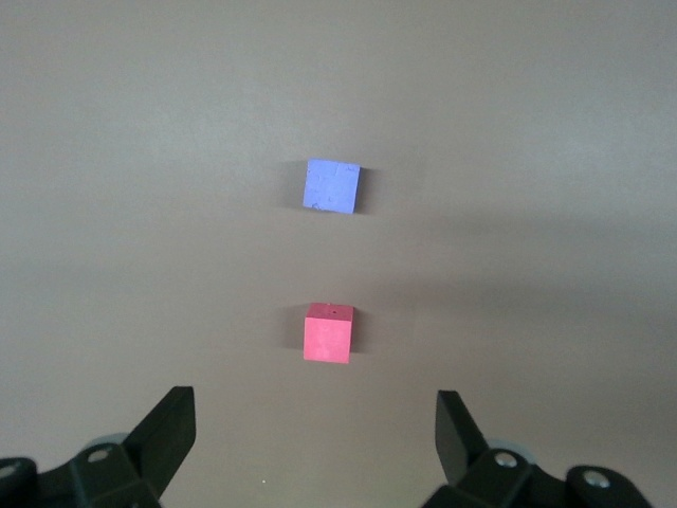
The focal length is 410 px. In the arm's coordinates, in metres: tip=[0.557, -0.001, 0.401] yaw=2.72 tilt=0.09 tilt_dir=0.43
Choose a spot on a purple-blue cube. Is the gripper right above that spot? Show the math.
Purple-blue cube: pixel (330, 179)
Where the gripper would land: (352, 257)
Gap right in the image ≈ -0.021 m
Gap up in the image ≈ 0.103 m
Image right, in the arm's axes = (cos(yaw), sin(yaw)) = (cos(2.72), sin(2.72)) = (-0.912, 0.409)
Image up, in the arm's axes = (-sin(yaw), cos(yaw)) = (-0.409, -0.912)
Move = gap right * image right + gap up * image up = -0.021 * (-0.912, 0.409) + 0.103 * (-0.409, -0.912) = (-0.023, -0.103) m
Target = tip + move = (0.557, -0.001) + (-0.023, -0.103) = (0.534, -0.104) m
Length of the move = sqrt((-0.023)^2 + (-0.103)^2) = 0.106 m
Lined up (within 0.02 m)? 0.106 >= 0.02, so no
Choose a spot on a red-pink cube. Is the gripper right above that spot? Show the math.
Red-pink cube: pixel (328, 322)
Where the gripper would land: (352, 257)
Gap right in the image ≈ -0.030 m
Gap up in the image ≈ -0.076 m
Image right, in the arm's axes = (cos(yaw), sin(yaw)) = (cos(2.72), sin(2.72)) = (-0.912, 0.409)
Image up, in the arm's axes = (-sin(yaw), cos(yaw)) = (-0.409, -0.912)
Move = gap right * image right + gap up * image up = -0.030 * (-0.912, 0.409) + (-0.076) * (-0.409, -0.912) = (0.058, 0.057) m
Target = tip + move = (0.557, -0.001) + (0.058, 0.057) = (0.615, 0.056) m
Length of the move = sqrt(0.058^2 + 0.057^2) = 0.081 m
Lined up (within 0.02 m)? 0.081 >= 0.02, so no
